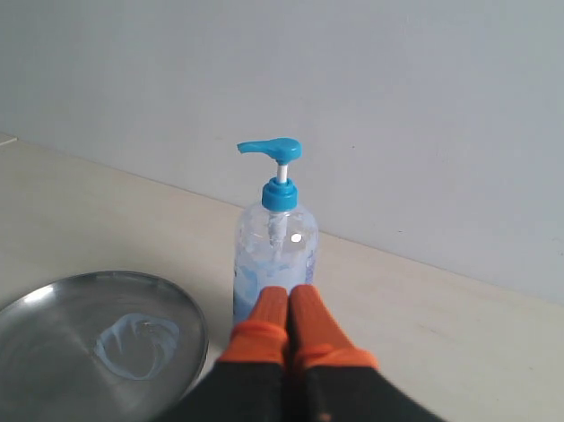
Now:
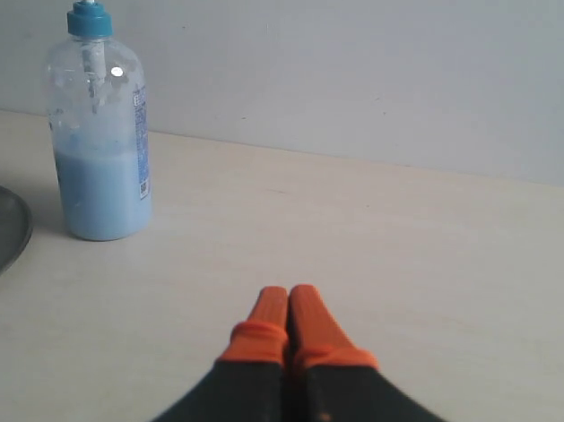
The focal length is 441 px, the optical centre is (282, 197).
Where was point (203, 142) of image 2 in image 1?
[356, 248]
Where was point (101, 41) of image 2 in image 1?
[287, 214]
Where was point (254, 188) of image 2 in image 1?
[403, 320]
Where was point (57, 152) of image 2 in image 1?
[236, 293]
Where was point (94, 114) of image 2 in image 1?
[272, 275]
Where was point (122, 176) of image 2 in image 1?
hidden
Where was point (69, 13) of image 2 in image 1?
[264, 189]
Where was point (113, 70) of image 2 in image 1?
[293, 237]
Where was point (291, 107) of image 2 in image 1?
[452, 230]
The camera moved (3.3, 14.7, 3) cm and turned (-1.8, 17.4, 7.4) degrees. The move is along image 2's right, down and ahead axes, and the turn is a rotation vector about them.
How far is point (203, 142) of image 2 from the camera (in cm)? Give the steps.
Same point in image 1: (356, 248)
Lens distortion: small
Without the rotation = (356, 248) rotated by (1.8, -17.4, -7.4) degrees = (226, 232)
Parallax in y = 232 - 142 = 90 px
Pixels from centre = 232 - 197 = 35 px
Depth = (focal length * move down - pixels from centre * move ahead) / parallax = (441 * 14.7 - 35 * 3) / 90 = (6482.7 - 105) / 90 = 6377.7 / 90 = 70.9 cm
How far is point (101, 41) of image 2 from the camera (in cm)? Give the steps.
Same point in image 1: (287, 214)
Lens distortion: small
Without the rotation = (287, 214) rotated by (1.8, -17.4, -7.4) degrees = (151, 209)
Parallax in y = 209 - 41 = 168 px
Pixels from centre = 209 - 197 = 12 px
Depth = (focal length * move down - pixels from centre * move ahead) / parallax = (441 * 14.7 - 12 * 3) / 168 = (6482.7 - 36) / 168 = 6446.7 / 168 = 38.4 cm
